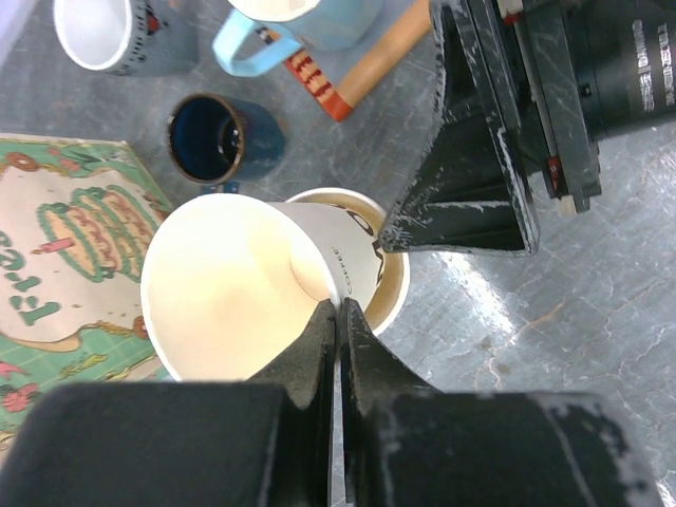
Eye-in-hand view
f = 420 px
The estimated depth of the point at (x=258, y=56) from the camera is 28.7 cm.
Relative to the camera, the point at (x=355, y=56) sits at a depth of 31.6 cm.
Measured in 3D, the distance from the point at (x=134, y=263) to the point at (x=355, y=56) is 23.5 cm.
Between the point at (x=78, y=210) and the point at (x=424, y=280), the distance is 27.5 cm.
